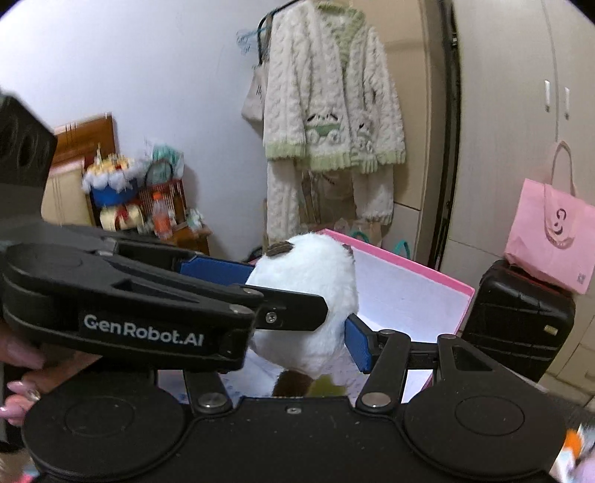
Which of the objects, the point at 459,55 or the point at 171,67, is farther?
the point at 171,67

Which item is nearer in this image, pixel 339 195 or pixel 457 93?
pixel 457 93

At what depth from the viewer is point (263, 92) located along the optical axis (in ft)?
3.70

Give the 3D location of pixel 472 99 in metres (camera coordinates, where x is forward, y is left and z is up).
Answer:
(0.653, -0.584, 0.521)

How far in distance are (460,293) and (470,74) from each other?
84.2cm

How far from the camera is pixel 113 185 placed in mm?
862

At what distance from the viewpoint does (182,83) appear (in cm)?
103.1

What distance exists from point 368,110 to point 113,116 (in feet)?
3.53

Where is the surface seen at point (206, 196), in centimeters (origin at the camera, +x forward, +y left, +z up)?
(135.4, 44.6, 31.8)

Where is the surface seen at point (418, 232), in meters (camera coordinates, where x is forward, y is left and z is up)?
(1.129, -0.548, 0.115)

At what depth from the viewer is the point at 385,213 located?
3.849 ft

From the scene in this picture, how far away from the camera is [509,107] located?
56.8cm

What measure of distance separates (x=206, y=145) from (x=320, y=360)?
52.81 inches

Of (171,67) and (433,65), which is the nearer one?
(433,65)

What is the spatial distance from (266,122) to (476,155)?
27.42 inches

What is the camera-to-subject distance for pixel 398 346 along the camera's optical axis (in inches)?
3.43

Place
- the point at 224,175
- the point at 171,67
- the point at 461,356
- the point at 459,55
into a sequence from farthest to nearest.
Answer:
the point at 224,175 > the point at 171,67 > the point at 459,55 > the point at 461,356

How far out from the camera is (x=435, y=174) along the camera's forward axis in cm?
102.7

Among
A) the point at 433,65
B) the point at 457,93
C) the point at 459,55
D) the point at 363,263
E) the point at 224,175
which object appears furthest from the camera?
the point at 224,175

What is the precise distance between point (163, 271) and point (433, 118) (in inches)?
45.65

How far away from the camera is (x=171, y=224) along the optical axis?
1.01 meters

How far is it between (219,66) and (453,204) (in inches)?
47.82

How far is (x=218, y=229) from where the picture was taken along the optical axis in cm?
146.7
